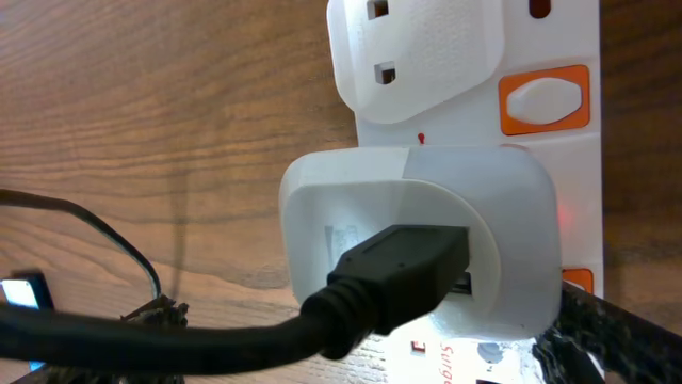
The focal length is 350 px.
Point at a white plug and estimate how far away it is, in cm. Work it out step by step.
Pixel: (418, 48)
Opposite edges: (334, 61), (499, 61)
Size in the image = 499 − 334 = 165 px
Physical size ≈ 4.5 cm
Distance from the camera = focal length × physical size / size in the image = 350 × 4.5 / 165 = 9.5 cm
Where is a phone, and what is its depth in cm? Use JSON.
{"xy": [25, 287], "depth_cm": 30.7}
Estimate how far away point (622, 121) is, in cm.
10.0
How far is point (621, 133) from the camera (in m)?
0.100
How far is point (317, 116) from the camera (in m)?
0.146
